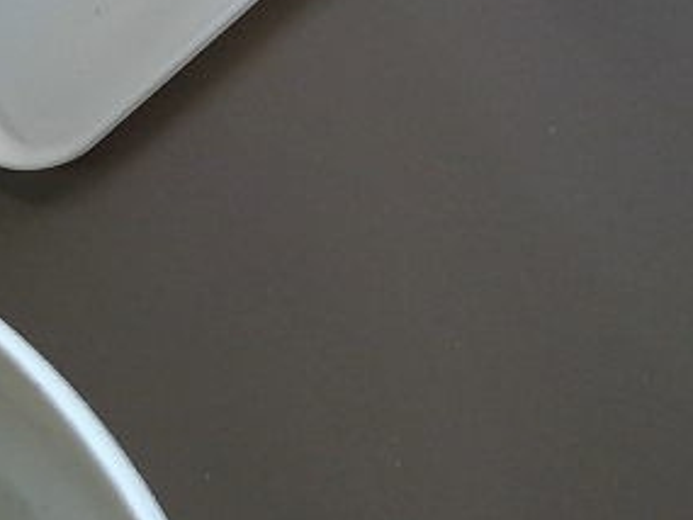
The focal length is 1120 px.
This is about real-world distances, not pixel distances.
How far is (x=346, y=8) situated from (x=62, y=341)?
14.5 cm

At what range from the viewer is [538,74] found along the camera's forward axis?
0.346m

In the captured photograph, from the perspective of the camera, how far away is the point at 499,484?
342 mm

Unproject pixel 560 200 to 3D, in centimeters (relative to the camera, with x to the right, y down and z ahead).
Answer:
(6.2, -1.8, 34.3)

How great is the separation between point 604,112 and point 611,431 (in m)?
0.092

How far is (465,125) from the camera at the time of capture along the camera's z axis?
35.0 centimetres

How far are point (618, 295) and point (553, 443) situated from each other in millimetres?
47

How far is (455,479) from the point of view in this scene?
345mm

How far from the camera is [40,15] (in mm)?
377

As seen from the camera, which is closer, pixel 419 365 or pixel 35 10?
pixel 419 365

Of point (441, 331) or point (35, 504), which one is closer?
point (35, 504)

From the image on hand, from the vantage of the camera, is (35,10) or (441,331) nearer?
(441,331)

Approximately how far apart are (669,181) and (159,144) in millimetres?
157

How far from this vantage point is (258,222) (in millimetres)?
361

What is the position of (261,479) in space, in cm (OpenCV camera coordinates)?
(-2.7, 6.9, 35.6)

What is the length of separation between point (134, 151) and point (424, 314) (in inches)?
4.30

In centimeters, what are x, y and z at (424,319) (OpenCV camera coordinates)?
(2.3, 1.8, 34.9)

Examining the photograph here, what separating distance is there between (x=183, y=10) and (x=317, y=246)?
0.091m

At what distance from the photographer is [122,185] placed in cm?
37.0

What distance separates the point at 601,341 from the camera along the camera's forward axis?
0.339 m

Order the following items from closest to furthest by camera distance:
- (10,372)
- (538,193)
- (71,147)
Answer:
(10,372) → (538,193) → (71,147)

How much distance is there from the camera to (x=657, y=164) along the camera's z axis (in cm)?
33.9

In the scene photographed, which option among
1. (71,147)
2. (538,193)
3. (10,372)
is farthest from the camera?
(71,147)
